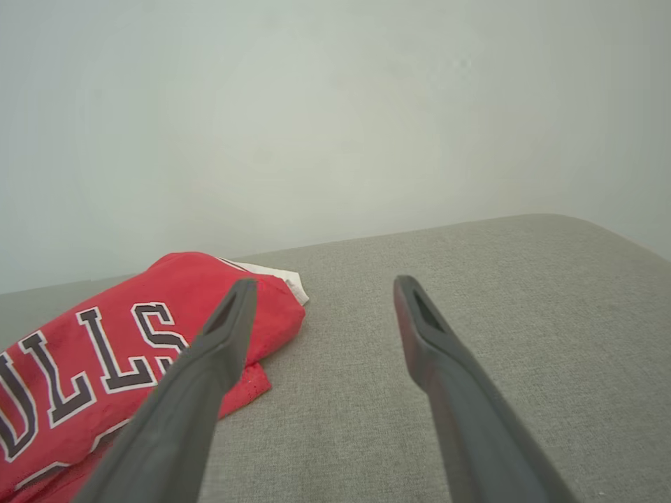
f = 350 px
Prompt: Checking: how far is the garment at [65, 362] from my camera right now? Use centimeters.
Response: approx. 20.5 cm

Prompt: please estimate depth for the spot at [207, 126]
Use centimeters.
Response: approx. 57.9 cm

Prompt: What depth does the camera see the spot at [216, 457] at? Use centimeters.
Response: approx. 20.1 cm

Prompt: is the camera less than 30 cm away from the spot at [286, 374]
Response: yes

